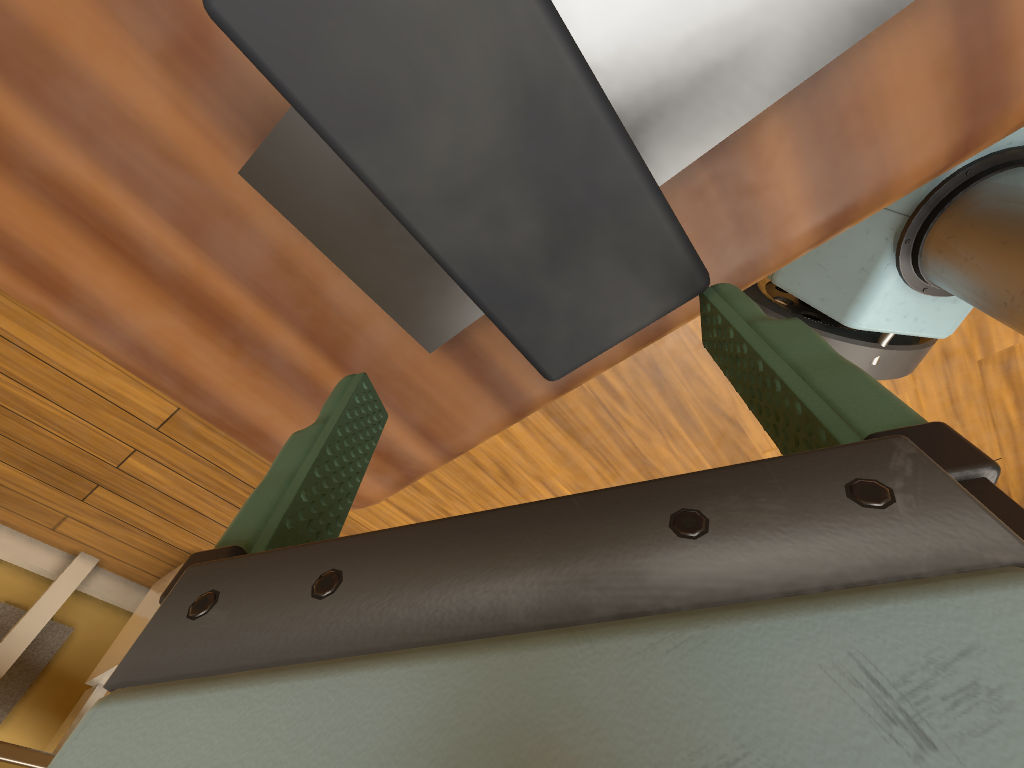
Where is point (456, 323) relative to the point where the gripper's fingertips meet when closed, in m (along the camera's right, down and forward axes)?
(-0.033, -0.021, 0.070)

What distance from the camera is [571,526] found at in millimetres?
61

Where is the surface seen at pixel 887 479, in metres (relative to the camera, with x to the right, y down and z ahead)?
(0.045, 0.011, 0.054)

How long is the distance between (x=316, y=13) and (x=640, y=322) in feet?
0.36

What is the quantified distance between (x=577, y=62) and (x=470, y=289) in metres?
0.06

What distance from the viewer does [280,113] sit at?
0.632ft

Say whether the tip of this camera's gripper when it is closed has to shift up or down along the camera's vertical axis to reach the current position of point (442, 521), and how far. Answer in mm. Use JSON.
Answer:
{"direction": "down", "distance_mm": 30}

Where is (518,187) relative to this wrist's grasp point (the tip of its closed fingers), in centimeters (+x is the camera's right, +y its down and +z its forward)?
(-0.4, -4.1, -3.7)

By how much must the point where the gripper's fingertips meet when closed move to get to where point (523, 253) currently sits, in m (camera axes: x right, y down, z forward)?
(-0.003, -0.027, -0.026)

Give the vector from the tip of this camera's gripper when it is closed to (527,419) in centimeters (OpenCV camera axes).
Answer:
(3.9, 11.2, 117.0)

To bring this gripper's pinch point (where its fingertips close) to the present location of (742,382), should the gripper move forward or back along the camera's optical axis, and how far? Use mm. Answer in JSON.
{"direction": "back", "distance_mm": 34}

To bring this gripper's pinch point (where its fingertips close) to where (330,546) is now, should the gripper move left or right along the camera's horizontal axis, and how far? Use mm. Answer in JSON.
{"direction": "left", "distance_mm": 34}

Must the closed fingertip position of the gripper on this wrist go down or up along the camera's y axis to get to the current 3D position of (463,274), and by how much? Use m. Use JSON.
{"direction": "up", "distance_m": 0.023}

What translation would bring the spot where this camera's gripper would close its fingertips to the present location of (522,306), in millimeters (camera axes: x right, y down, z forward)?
(-3, -14, -17)

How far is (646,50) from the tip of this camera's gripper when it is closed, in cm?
11.4

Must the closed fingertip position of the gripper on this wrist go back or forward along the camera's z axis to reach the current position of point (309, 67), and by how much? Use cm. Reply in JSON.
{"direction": "back", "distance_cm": 5.1}

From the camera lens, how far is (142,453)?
4.763ft

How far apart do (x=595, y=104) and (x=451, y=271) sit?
5.5cm

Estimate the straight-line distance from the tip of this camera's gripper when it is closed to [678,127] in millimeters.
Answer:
105

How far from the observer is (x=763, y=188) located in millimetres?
205
